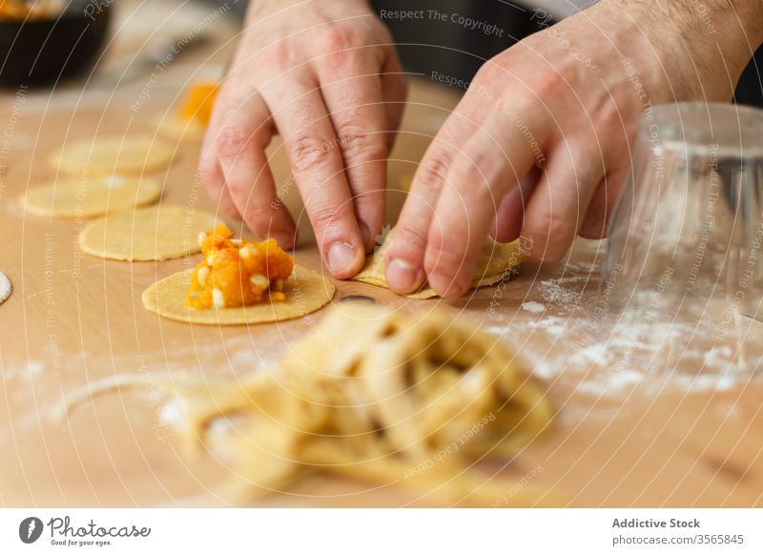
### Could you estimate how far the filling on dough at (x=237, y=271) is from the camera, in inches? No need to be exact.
19

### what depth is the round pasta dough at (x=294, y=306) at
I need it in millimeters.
504

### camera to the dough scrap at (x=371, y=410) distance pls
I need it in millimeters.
440

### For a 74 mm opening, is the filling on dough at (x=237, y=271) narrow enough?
Yes

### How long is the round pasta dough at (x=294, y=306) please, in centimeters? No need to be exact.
8

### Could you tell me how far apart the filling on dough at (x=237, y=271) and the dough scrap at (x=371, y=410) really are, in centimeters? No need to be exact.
9

